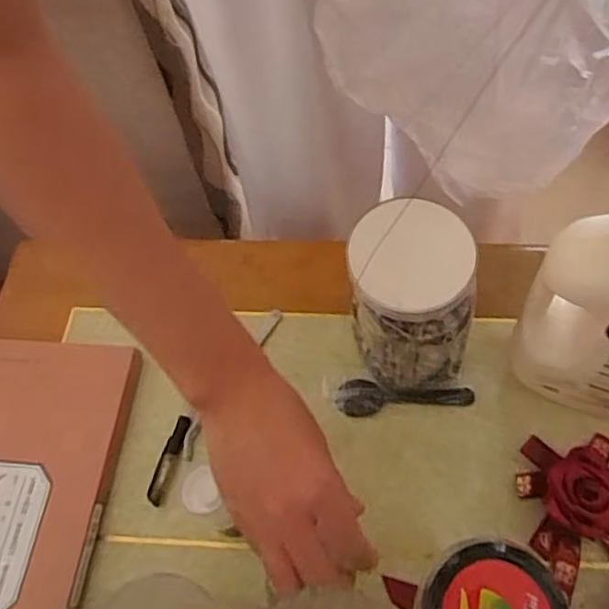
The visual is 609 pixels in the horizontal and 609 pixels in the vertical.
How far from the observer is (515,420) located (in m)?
0.499

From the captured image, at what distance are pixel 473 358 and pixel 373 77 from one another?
0.882 ft

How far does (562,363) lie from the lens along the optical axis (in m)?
0.433

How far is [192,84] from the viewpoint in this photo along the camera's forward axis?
26.00 inches

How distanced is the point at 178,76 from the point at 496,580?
0.509 meters

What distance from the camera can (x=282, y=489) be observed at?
0.341m

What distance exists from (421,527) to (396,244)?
0.204m

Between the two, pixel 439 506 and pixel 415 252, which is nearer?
pixel 415 252

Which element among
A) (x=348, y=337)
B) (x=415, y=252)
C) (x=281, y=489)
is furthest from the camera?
(x=348, y=337)

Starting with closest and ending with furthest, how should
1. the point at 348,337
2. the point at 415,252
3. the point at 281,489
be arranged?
the point at 281,489, the point at 415,252, the point at 348,337

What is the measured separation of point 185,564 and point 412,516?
16.2 centimetres

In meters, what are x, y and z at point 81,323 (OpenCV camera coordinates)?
(-0.191, 0.011, 0.584)

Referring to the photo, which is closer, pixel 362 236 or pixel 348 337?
pixel 362 236

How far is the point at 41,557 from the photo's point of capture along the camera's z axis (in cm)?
49.4

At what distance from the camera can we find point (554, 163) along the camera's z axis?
32.5 centimetres

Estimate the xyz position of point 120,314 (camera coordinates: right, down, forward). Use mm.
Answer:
(-96, 2, 355)

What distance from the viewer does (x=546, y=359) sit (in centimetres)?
44.1

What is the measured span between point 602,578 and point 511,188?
27.5 centimetres

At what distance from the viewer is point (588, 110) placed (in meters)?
0.300

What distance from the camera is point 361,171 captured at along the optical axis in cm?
66.4

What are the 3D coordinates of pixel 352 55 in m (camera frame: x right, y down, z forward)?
(0.027, -0.137, 0.337)

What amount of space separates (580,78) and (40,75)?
0.847 ft

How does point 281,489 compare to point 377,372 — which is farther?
point 377,372
